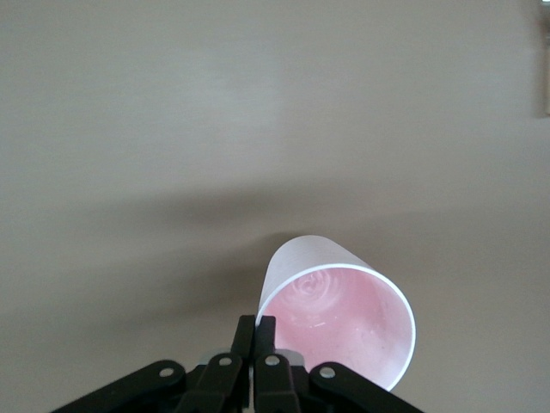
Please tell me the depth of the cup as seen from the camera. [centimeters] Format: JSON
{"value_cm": 21.9}
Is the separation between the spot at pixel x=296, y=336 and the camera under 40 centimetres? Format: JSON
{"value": true}
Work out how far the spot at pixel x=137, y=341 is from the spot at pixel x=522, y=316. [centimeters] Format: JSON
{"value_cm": 37.2}
